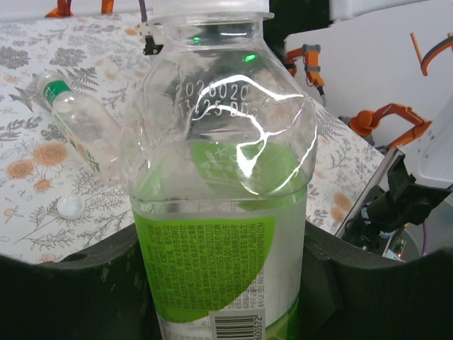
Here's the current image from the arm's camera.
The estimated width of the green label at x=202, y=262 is 33 millimetres.
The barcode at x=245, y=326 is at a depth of 80 millimetres.
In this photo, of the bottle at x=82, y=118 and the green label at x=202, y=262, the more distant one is the bottle.
